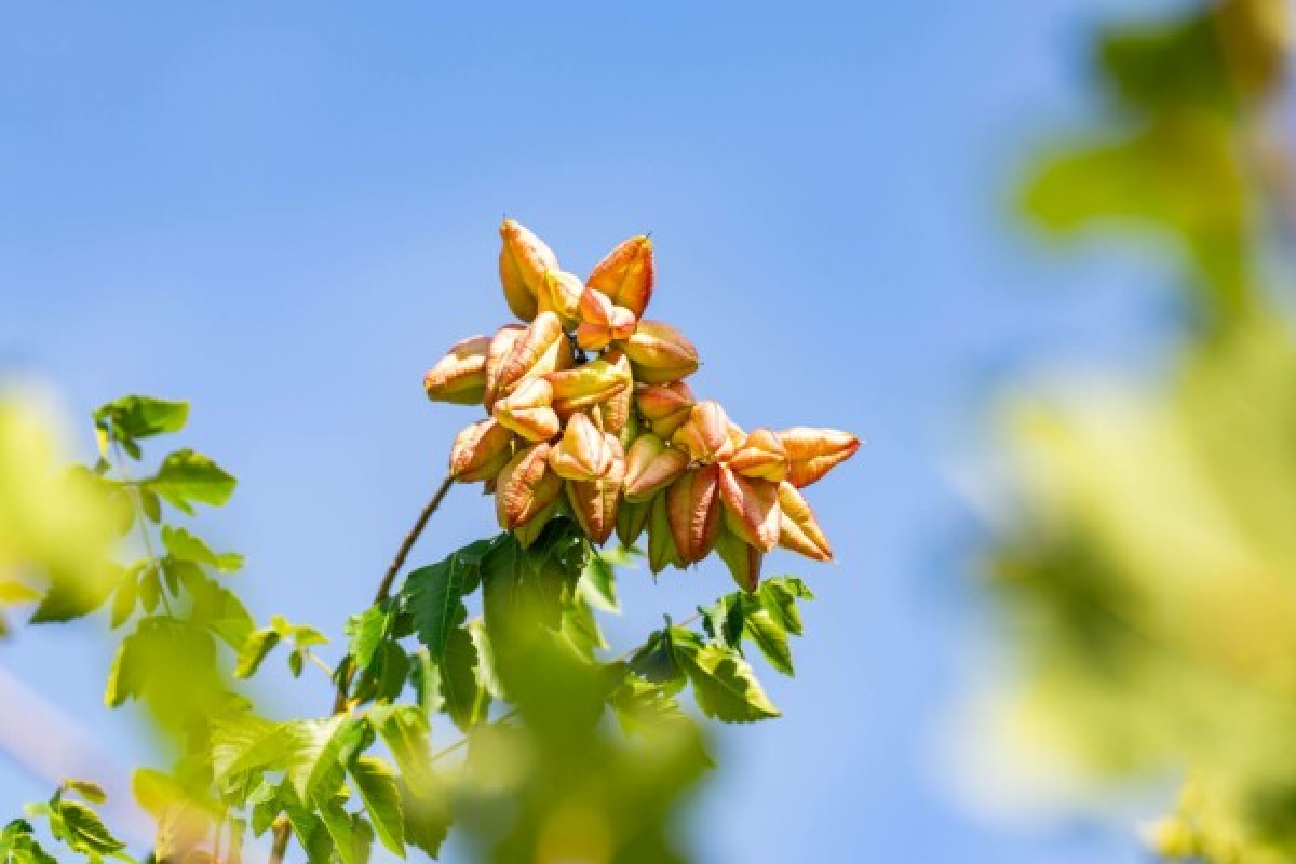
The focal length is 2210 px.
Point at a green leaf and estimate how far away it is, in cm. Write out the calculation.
Pixel: (443, 595)
Edges: (420, 640), (478, 541)
Size in the image = √((478 - 420)² + (640 - 541)²) = 115 px
Actual size ≈ 4.8 cm
Distance from the camera = focal length × actual size / size in the image = 2210 × 4.8 / 115 = 92.2 cm
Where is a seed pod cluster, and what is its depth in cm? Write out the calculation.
Pixel: (623, 424)
Edges: (471, 338), (830, 558)
Size in the image = √((830 - 471)² + (558 - 338)²) = 421 px
Actual size ≈ 18.1 cm
Distance from the camera = focal length × actual size / size in the image = 2210 × 18.1 / 421 = 95.0 cm
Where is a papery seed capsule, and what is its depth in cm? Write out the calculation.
Pixel: (523, 268)
Edges: (517, 223), (528, 320)
Size in the image = √((528 - 517)² + (320 - 223)²) = 98 px
Actual size ≈ 4.4 cm
Distance from the camera = focal length × actual size / size in the image = 2210 × 4.4 / 98 = 99.2 cm
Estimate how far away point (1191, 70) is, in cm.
45.1
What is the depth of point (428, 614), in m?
0.909
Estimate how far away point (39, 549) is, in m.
0.544
